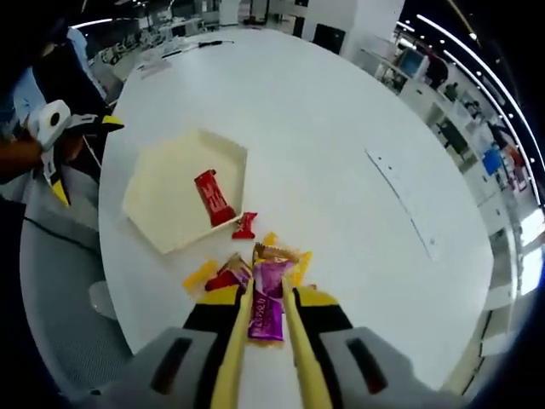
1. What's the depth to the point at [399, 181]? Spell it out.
Thirteen inches
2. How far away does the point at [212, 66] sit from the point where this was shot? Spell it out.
Nineteen inches
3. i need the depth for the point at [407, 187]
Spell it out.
Thirteen inches
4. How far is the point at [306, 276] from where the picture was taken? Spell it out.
Nine inches
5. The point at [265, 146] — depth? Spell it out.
Thirteen inches
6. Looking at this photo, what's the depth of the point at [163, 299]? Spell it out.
Eight inches
